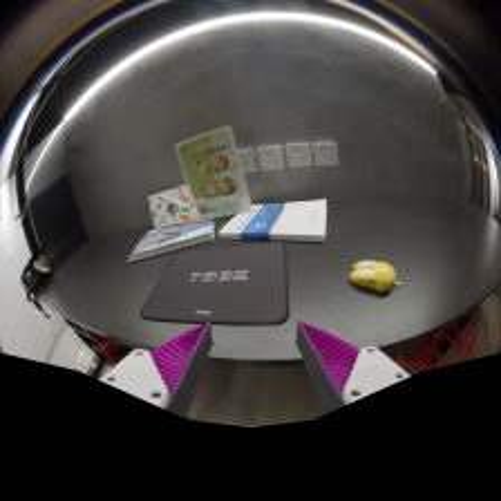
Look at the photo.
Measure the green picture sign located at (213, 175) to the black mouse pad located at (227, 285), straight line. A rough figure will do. That's roughly 0.42m.
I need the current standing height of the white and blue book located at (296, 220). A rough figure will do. Its top is 0.03m up.
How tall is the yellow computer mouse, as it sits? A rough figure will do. Its top is 0.04m up.
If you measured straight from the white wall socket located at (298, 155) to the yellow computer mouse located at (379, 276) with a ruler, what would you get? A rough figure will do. About 0.52m apart.
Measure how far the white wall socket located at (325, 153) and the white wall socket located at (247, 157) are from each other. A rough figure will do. 0.29m
